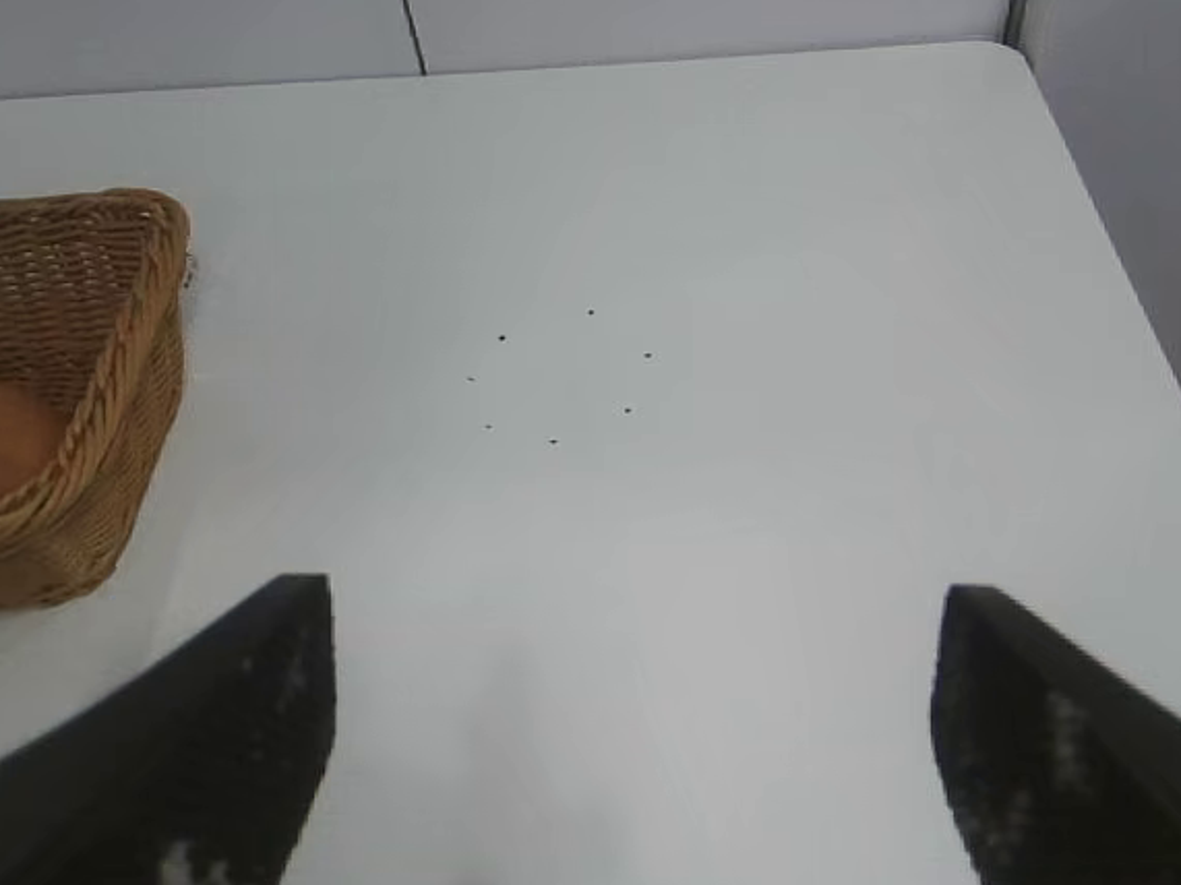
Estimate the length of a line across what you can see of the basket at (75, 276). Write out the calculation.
True size ≈ 17.6 cm
Edge pixels: (77, 195), (77, 594)
Size in the image = 594 − 195 = 399 px
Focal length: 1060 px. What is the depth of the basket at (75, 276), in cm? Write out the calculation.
Distance = focal length × true size / size in the image = 1060 × 17.6 / 399 = 46.8 cm
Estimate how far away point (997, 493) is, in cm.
43.6
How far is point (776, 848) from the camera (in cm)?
34.2
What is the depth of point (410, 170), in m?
0.628
